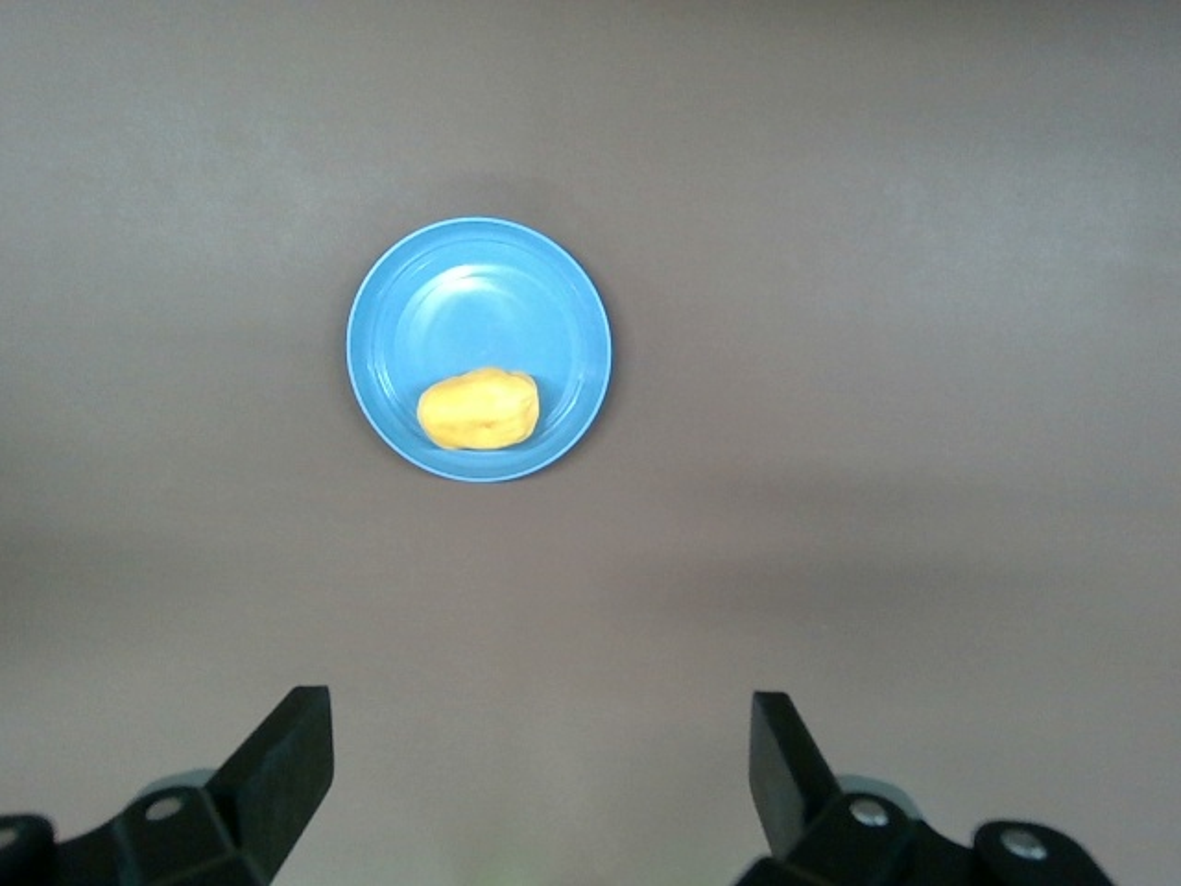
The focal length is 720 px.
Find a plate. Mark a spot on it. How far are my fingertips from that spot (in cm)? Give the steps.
Where the fingertips would meet: at (548, 705), depth ≈ 16.4 cm
Plate: at (473, 294), depth ≈ 54.7 cm
Forward = object depth − fingertip depth = 54.7 − 16.4 = 38.3 cm
Right of the fingertips ≈ -8.2 cm
Down from the fingertips ≈ -17.6 cm
Total distance = √(forward² + right² + down²) = √(38.3² + (-8.2)² + (-17.6)²) = 42.9 cm
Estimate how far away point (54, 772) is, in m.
0.61
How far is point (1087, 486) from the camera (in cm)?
59.8
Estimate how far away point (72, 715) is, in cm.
59.9
